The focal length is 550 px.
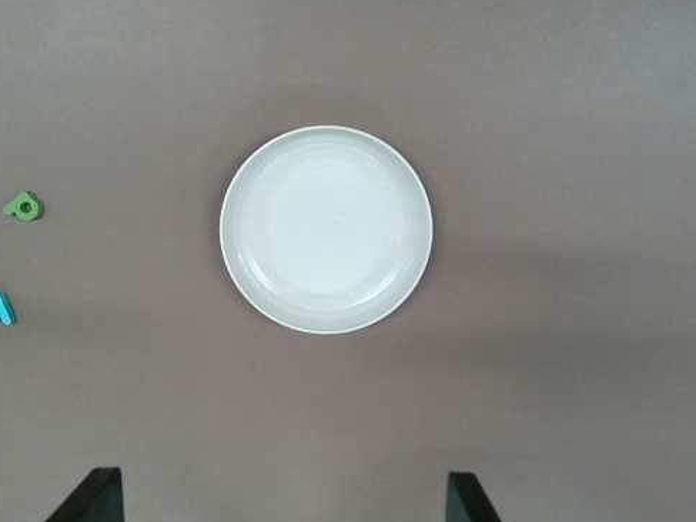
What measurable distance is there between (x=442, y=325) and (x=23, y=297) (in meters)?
0.430

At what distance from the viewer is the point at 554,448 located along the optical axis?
0.612m

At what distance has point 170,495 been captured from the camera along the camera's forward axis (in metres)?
0.614

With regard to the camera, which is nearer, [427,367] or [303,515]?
[427,367]

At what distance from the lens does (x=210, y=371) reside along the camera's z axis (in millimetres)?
576

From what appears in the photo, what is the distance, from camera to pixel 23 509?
2.012 feet

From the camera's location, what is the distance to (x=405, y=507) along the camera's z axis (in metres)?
0.628

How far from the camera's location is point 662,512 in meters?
0.638

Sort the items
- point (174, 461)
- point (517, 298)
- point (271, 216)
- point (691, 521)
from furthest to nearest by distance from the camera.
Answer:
point (691, 521) > point (174, 461) > point (517, 298) > point (271, 216)

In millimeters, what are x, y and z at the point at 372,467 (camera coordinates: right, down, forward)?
(28, 232, 612)

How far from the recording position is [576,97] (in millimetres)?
517

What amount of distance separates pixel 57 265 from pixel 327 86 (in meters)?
0.319

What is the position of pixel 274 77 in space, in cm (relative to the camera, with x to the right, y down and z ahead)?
(-6.7, -16.5, 50.2)

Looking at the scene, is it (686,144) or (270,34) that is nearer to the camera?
(270,34)

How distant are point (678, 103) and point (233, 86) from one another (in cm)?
40.8

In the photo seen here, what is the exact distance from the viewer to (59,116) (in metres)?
0.503

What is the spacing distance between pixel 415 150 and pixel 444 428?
300mm

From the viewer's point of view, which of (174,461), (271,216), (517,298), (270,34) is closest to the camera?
(270,34)

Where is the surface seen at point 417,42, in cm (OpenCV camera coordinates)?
(6.1, -19.4, 49.9)

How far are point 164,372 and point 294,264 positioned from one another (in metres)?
0.185

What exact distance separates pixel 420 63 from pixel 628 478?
508 mm

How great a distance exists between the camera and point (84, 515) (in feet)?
0.397

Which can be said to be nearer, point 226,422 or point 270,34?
point 270,34
